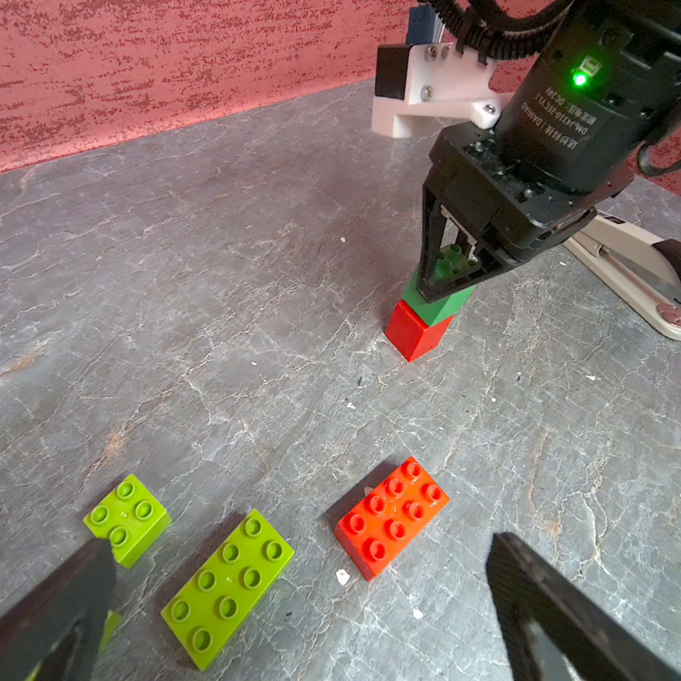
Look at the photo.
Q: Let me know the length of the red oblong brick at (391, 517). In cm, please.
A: 6.6
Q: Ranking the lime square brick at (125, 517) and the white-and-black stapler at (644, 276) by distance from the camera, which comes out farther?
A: white-and-black stapler
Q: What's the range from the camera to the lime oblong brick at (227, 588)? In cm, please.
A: 19.4
